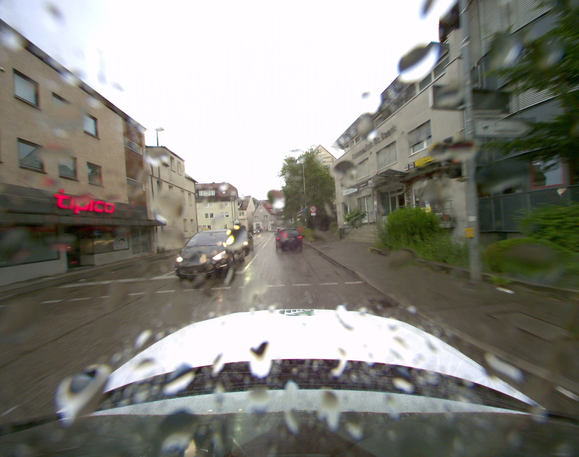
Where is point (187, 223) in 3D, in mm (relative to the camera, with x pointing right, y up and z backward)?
(-11402, 387, -23191)

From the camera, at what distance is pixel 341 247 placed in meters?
12.9

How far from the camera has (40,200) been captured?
800 centimetres

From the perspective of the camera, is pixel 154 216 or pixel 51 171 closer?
pixel 51 171

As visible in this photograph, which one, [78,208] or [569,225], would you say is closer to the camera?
[569,225]

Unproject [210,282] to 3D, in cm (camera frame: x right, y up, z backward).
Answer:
(-253, -166, -660)

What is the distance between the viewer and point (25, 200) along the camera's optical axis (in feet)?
24.8

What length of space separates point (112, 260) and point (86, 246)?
1.53m

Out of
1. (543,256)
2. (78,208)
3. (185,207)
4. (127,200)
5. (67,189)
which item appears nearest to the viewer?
(543,256)

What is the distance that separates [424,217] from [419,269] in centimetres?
349

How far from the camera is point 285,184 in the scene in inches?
1550

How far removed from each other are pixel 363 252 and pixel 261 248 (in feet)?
27.3

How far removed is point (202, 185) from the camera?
2272 inches

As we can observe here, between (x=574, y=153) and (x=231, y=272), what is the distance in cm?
970

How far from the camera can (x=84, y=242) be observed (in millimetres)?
11471

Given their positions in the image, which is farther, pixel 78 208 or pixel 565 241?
pixel 78 208

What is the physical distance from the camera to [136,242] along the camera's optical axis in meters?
15.2

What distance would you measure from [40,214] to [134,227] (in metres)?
7.30

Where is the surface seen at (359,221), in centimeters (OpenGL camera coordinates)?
(546, 45, -1782)

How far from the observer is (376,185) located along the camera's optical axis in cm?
1718

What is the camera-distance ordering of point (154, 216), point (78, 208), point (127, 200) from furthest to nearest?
point (154, 216) > point (127, 200) > point (78, 208)

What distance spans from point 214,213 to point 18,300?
164 feet

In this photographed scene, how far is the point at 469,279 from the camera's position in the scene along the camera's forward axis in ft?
15.7
